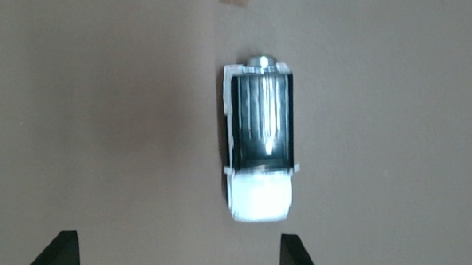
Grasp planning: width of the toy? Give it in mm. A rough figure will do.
48
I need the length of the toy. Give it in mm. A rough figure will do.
127
